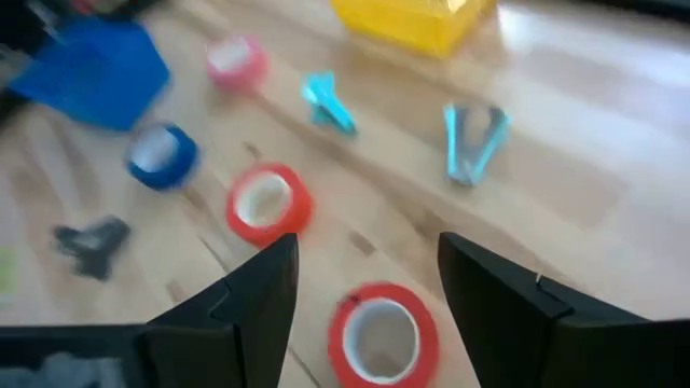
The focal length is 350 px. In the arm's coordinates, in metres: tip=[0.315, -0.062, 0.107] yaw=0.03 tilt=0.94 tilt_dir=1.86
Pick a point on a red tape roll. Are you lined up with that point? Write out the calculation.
Red tape roll: pixel (380, 298)
Where the gripper would land if it went straight down: (428, 321)
Offset right in the picture ≈ -0.029 m
Offset up in the picture ≈ 0.015 m
Picture right, in the arm's axes = (cos(yaw), sin(yaw)) = (cos(0.03), sin(0.03)) = (1.000, 0.030)
Picture up, in the arm's axes = (-sin(yaw), cos(yaw)) = (-0.030, 1.000)
Move = offset right × picture right + offset up × picture up = -0.029 × (1.000, 0.030) + 0.015 × (-0.030, 1.000) = (-0.029, 0.014) m
Target = tip + move = (0.315, -0.062) + (-0.029, 0.014) = (0.286, -0.048) m
Distance to move = √((-0.029)² + 0.014²) = 0.032 m
Lined up (within 0.02 m)? 0.032 ≥ 0.02, so no
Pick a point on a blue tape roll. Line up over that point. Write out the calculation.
Blue tape roll: pixel (164, 151)
Where the gripper would land if it went straight down: (428, 321)
Offset right in the picture ≈ -0.217 m
Offset up in the picture ≈ 0.155 m
Picture right, in the arm's axes = (cos(yaw), sin(yaw)) = (cos(0.03), sin(0.03)) = (1.000, 0.030)
Picture up, in the arm's axes = (-sin(yaw), cos(yaw)) = (-0.030, 1.000)
Move = offset right × picture right + offset up × picture up = -0.217 × (1.000, 0.030) + 0.155 × (-0.030, 1.000) = (-0.222, 0.148) m
Target = tip + move = (0.315, -0.062) + (-0.222, 0.148) = (0.093, 0.086) m
Distance to move = √((-0.222)² + 0.148²) = 0.267 m
Already lined up (within 0.02 m)? 0.267 ≥ 0.02, so no
